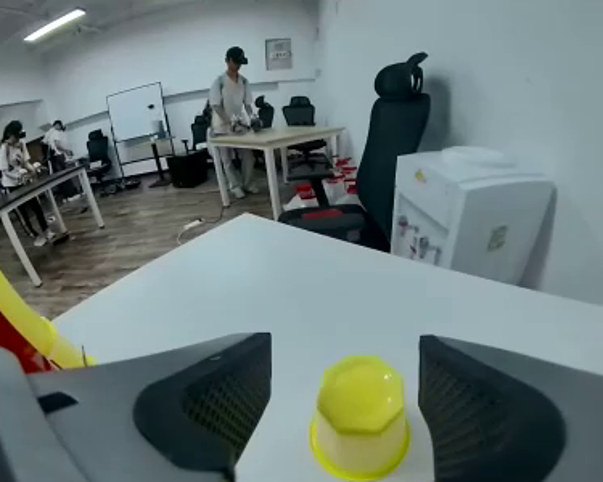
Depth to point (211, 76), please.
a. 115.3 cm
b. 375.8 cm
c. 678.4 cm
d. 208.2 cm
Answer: b
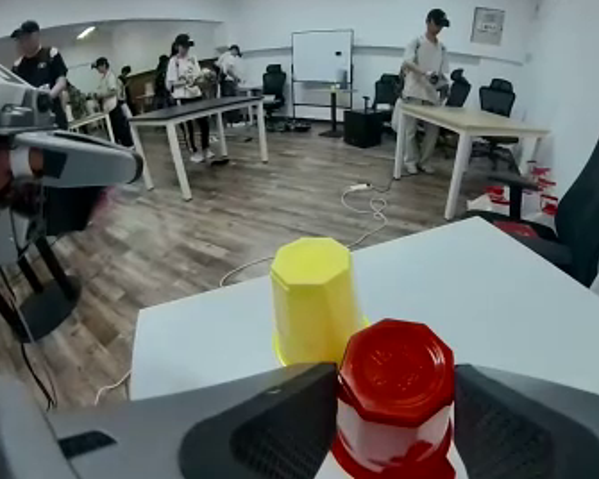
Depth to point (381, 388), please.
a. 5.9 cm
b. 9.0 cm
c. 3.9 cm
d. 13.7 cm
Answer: b
